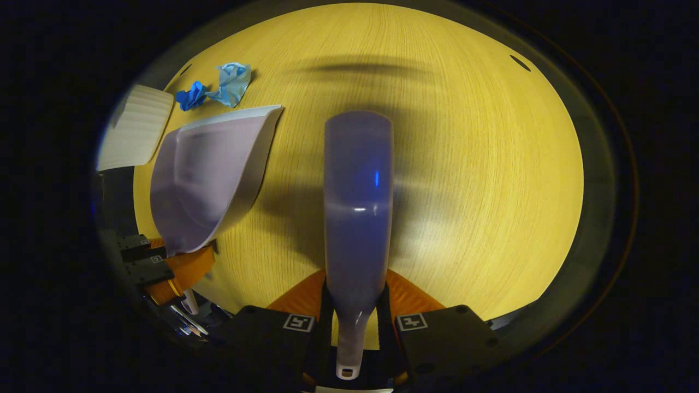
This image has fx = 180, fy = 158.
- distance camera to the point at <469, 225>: 12.8 centimetres
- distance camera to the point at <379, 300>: 9.2 centimetres
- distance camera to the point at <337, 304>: 9.3 centimetres
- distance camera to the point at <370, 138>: 7.7 centimetres
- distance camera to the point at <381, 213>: 8.2 centimetres
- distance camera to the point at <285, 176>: 14.1 centimetres
